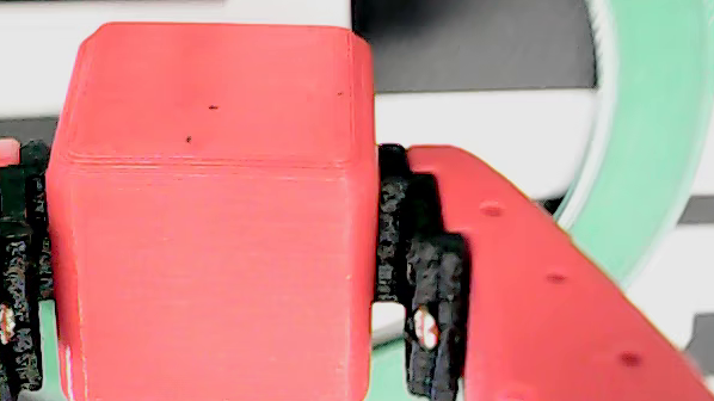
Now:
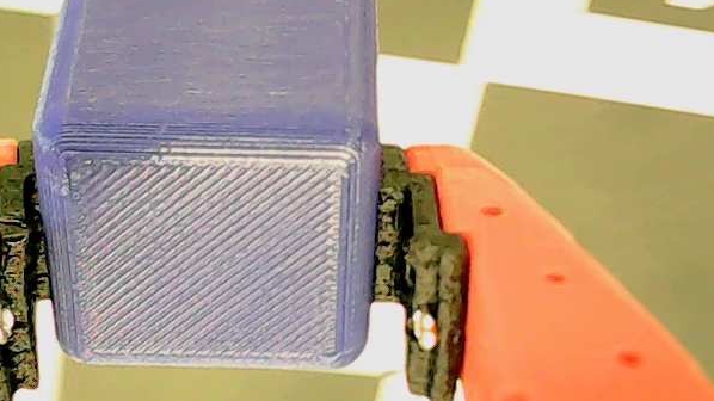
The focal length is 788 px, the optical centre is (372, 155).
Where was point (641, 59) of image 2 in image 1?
out of view
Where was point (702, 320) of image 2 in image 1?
out of view
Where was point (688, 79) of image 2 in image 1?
out of view
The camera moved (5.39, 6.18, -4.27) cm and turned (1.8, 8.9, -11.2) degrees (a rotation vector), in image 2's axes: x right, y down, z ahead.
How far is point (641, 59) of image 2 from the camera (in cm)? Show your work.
Match in image 1: out of view, so can't triangulate
Depth ≈ 29.1 cm
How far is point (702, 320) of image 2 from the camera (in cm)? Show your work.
Match in image 1: out of view, so can't triangulate
Depth ≈ 33.7 cm
